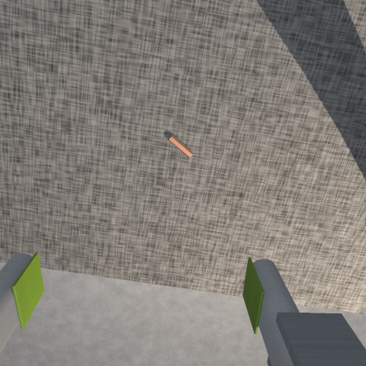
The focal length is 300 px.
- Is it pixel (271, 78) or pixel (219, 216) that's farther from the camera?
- pixel (219, 216)
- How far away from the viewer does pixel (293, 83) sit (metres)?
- around 0.36m
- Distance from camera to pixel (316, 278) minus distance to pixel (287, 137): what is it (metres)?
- around 0.08m
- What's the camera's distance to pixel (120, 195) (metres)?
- around 0.41m
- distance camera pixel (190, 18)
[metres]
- around 0.34m
